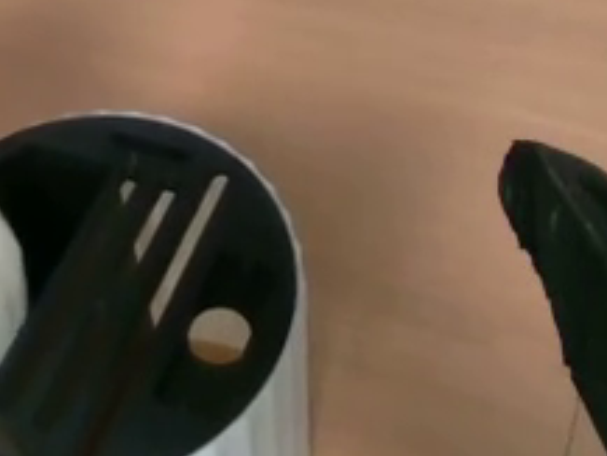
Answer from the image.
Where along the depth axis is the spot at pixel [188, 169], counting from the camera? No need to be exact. 33cm
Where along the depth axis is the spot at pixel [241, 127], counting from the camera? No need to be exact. 62cm
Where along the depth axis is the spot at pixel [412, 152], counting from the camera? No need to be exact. 61cm
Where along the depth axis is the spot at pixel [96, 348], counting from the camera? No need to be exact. 29cm
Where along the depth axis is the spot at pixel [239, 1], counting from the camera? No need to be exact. 70cm
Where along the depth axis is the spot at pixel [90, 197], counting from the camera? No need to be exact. 33cm
